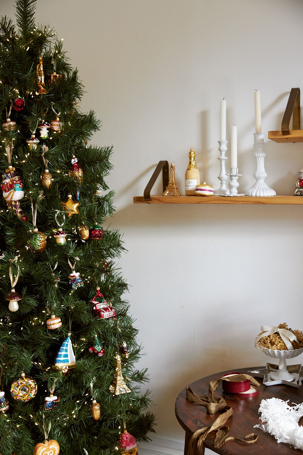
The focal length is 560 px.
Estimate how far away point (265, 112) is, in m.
1.959
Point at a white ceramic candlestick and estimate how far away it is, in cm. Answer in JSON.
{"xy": [260, 170], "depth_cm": 190.8}
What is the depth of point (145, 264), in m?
2.202
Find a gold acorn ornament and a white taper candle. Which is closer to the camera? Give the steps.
Gold acorn ornament: pixel (46, 172), depth ≈ 167.7 cm
White taper candle: pixel (233, 147), depth ≈ 192.4 cm
Compare the depths: 167.7 < 192.4
Closer: gold acorn ornament
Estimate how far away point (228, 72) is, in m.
2.001
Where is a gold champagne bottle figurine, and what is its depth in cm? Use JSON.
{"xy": [191, 175], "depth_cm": 198.9}
